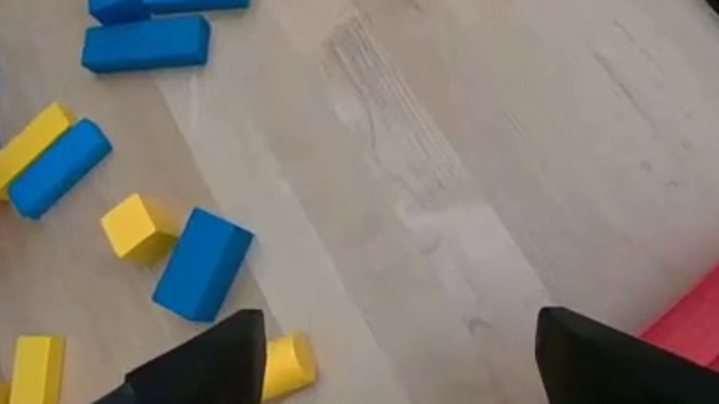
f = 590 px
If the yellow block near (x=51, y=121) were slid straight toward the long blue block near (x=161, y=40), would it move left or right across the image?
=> Right.
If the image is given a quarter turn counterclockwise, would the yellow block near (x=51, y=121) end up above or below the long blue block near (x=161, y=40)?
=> Below.
